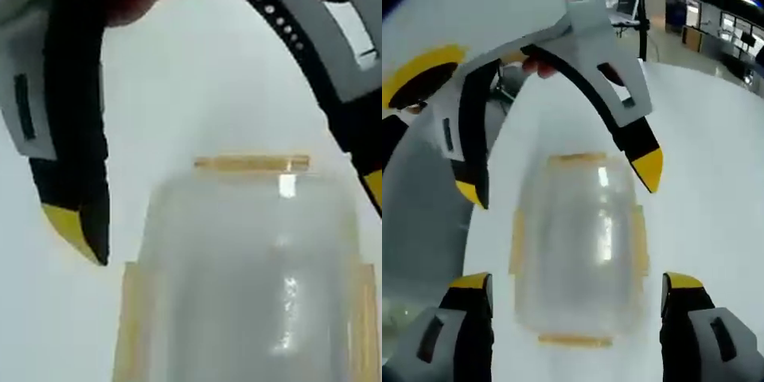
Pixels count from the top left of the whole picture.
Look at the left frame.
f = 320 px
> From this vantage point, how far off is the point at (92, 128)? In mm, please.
114 millimetres.
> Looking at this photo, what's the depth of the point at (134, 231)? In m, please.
0.259 metres.
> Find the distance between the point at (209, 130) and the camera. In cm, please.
29.7 centimetres.
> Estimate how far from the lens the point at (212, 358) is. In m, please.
0.187 metres.
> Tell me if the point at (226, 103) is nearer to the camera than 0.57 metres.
Yes.
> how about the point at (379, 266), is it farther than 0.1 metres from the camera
Yes.
